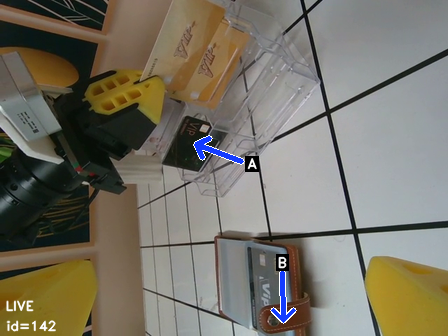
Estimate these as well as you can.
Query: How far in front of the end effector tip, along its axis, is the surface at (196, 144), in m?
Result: 0.239 m
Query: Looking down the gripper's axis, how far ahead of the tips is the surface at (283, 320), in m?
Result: 0.074 m
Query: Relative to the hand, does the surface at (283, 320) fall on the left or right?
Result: right
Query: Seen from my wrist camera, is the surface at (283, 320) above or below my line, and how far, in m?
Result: down 0.131 m
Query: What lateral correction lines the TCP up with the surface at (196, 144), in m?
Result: left 0.035 m
